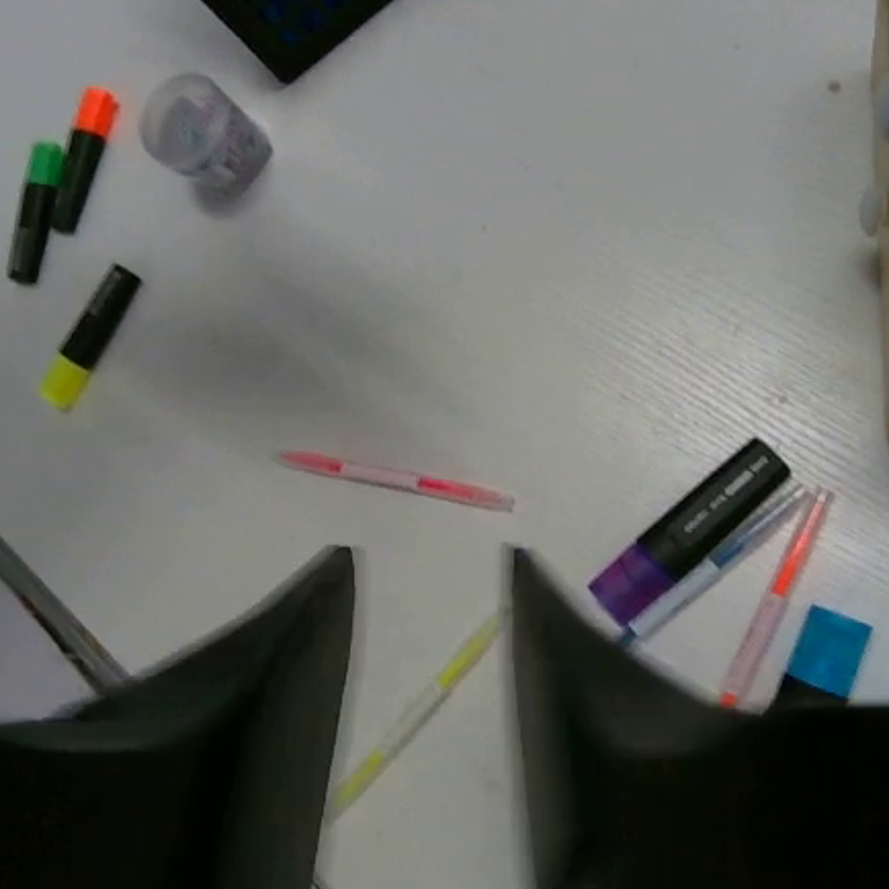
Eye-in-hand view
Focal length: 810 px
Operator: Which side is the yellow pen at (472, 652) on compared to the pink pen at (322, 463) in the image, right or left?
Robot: Right
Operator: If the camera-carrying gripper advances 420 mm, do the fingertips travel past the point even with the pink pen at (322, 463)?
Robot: Yep
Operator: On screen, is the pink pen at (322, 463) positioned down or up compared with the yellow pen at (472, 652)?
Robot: Up
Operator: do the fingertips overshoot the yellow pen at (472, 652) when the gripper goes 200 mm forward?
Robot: Yep
